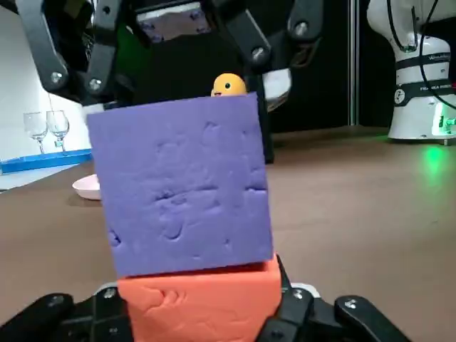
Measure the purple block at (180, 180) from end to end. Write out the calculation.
True size ~ 5.7 cm
Edges: (171, 102), (192, 269)
Apparent size = sqrt((192 - 171)**2 + (269 - 102)**2) = 168 px
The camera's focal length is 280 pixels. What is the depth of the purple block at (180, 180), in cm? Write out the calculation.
Distance from the camera = focal length * true size / apparent size = 280 * 5.7 / 168 = 9.5 cm
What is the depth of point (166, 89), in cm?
129.2
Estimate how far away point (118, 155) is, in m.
0.09
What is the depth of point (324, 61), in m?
1.30
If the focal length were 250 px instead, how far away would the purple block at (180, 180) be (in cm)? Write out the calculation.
Distance from the camera = focal length * true size / apparent size = 250 * 5.7 / 168 = 8.5 cm
